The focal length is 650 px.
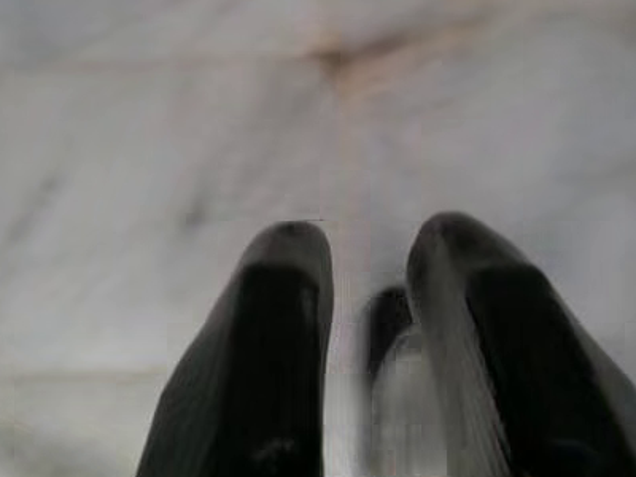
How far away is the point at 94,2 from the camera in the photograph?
730 mm

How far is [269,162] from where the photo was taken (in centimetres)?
63.7

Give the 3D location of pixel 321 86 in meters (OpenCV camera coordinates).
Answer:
(0.004, -0.154, 0.643)

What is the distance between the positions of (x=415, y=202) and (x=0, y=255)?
424 mm

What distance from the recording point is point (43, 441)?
2.075 ft

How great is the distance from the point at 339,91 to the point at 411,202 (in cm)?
13.3

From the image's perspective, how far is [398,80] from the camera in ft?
2.095

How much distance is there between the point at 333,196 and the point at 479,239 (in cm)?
54.5

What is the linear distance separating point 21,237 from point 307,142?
30.9 centimetres

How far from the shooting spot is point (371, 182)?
0.628m

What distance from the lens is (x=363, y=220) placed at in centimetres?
62.5

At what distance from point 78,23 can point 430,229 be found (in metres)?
0.738

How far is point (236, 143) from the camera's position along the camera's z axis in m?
0.643

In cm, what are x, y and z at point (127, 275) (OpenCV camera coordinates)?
(-18.6, 3.6, 63.8)

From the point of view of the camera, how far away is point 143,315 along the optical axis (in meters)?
0.633

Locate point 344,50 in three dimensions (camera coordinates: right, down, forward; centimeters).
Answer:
(2.7, -19.3, 64.8)

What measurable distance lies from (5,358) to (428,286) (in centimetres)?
65.0

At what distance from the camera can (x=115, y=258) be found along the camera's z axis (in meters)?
0.642
